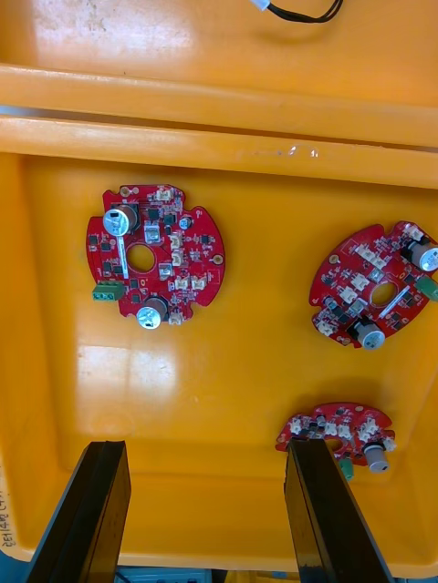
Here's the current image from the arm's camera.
> Which one is more distant from the lens: the surface at (188, 556) or the surface at (301, 185)?
The surface at (188, 556)
> Which one is more distant from the lens: the surface at (359, 334) or the surface at (135, 509)?
The surface at (135, 509)
> Which one is more distant from the lens: the surface at (254, 158) or the surface at (149, 251)?
The surface at (149, 251)
> i need the depth for the surface at (252, 371)
0.274 meters
